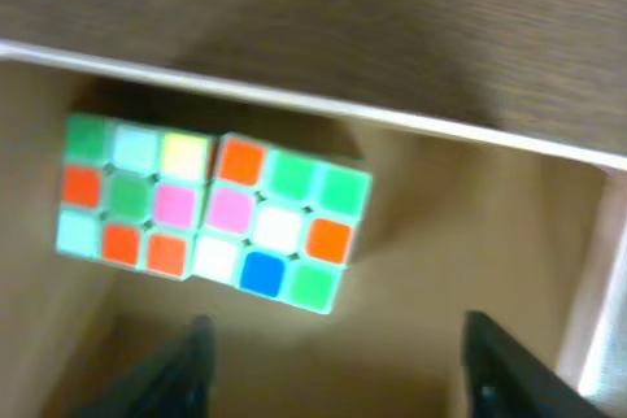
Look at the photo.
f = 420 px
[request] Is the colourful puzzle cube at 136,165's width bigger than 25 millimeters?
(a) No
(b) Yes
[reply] b
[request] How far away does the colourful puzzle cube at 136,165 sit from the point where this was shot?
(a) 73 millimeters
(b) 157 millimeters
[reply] b
